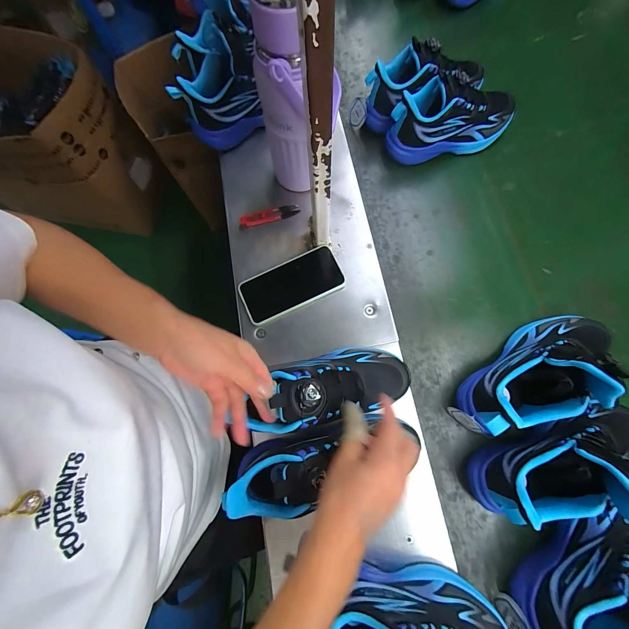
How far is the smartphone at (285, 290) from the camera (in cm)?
44.9
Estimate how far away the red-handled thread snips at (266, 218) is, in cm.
48.5
